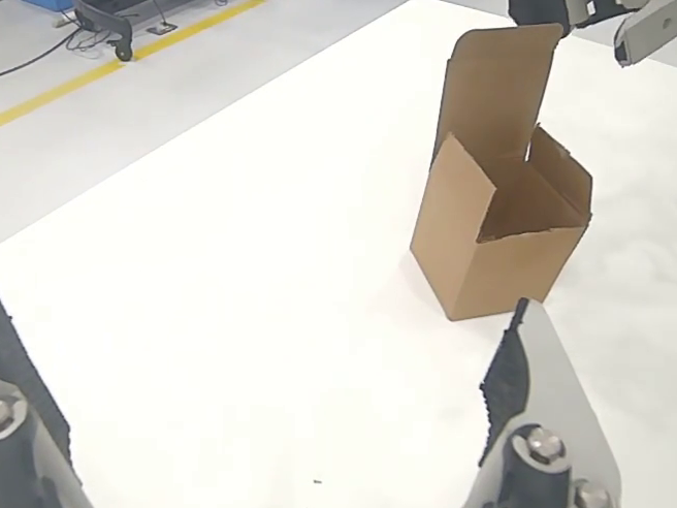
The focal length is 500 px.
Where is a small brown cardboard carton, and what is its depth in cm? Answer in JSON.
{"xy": [508, 202], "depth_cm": 38.9}
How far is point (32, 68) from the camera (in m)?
2.169
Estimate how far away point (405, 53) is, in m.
0.682
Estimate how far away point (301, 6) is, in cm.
252.0
